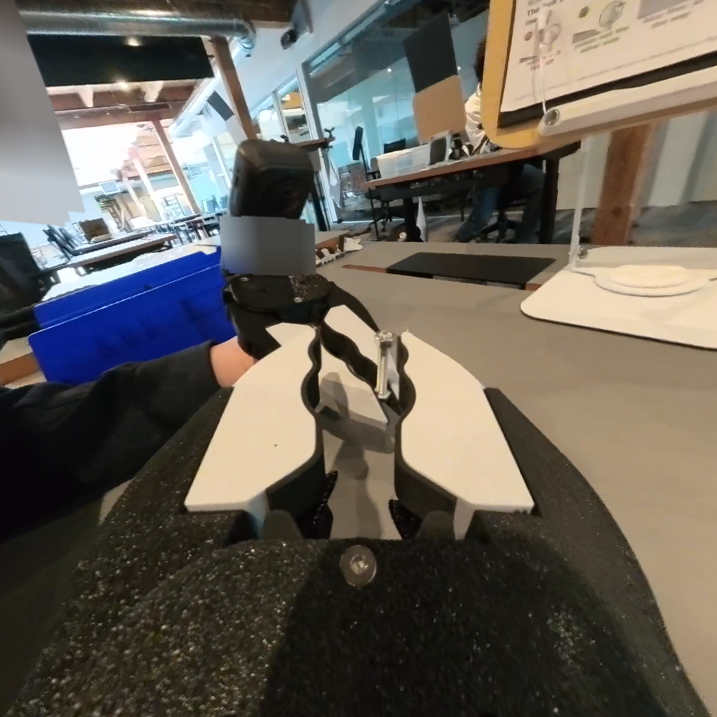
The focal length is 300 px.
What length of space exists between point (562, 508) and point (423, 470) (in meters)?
0.028

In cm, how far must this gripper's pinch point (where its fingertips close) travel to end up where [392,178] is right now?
205.8

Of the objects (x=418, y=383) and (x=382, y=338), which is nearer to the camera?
(x=418, y=383)

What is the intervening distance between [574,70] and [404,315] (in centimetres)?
26.4

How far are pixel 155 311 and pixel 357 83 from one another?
220.71 inches

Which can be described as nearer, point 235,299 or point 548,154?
point 235,299

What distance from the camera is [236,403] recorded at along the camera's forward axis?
0.087 m

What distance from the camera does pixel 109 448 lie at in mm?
224

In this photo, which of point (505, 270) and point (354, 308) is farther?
point (505, 270)

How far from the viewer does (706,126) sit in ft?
7.436

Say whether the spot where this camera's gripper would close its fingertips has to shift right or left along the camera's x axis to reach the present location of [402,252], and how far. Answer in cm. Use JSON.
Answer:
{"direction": "right", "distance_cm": 9.2}

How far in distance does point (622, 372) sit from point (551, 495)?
22.1 cm

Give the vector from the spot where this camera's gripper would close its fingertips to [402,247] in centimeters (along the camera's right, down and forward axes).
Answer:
(9.8, -24.2, 53.7)

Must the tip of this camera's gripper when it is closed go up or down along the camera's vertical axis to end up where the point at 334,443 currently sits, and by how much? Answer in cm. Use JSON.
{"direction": "down", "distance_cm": 7.3}

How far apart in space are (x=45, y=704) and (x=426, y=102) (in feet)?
7.286

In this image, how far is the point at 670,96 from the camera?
222 millimetres

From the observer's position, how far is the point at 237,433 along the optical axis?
77 millimetres

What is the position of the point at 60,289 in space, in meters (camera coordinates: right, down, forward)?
(-1.099, -0.254, 1.109)

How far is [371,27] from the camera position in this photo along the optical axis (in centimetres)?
382.6

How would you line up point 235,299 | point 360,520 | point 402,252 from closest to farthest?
point 360,520 → point 235,299 → point 402,252

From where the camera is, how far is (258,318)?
0.195m

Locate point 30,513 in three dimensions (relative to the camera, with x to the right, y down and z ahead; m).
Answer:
(-0.235, 0.111, 0.215)

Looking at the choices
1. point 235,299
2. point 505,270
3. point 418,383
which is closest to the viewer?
point 418,383

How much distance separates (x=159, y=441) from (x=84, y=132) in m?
7.465

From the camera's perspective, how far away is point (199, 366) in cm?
23.8

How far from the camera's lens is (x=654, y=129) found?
1628mm

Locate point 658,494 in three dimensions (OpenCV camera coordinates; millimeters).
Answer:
(149, 67, 149)
